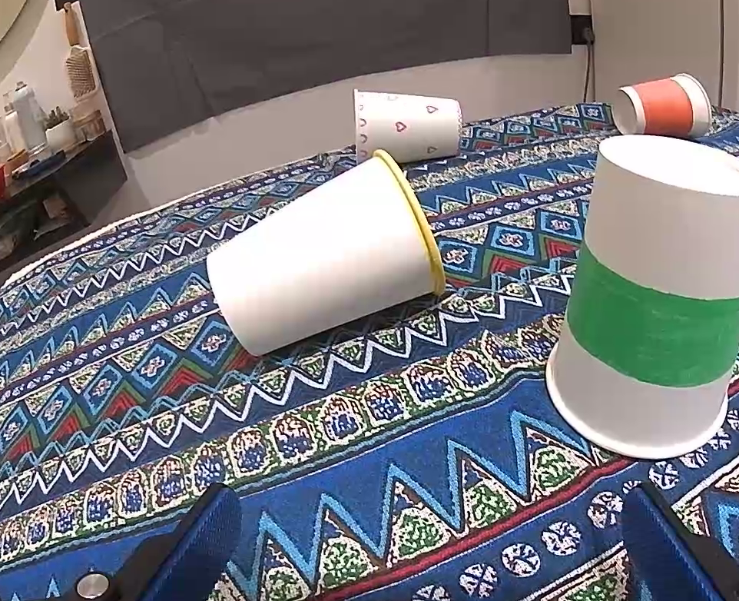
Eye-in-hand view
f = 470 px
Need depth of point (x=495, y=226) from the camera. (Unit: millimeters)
283 mm
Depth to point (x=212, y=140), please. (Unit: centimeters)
101.3 cm
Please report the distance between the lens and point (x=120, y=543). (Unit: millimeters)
142 mm
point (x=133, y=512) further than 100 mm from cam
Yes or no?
yes
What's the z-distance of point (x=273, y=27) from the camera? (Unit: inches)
35.8 in
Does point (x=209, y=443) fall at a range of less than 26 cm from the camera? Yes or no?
yes
